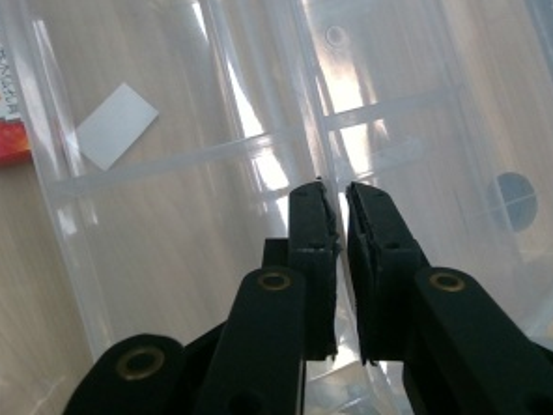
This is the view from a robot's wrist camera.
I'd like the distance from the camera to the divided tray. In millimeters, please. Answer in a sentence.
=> From the viewpoint of this photo, the divided tray is 309 mm away.
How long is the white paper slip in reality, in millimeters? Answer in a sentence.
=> The true length of the white paper slip, not its pixel size, is 52 mm.
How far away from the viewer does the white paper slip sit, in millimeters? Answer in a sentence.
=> Measured from the camera, the white paper slip is 264 mm away.
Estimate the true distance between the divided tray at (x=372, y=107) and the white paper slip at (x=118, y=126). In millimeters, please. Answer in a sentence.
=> The estimated distance from the white paper slip to the divided tray is 180 mm.
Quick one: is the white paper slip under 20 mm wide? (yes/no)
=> no
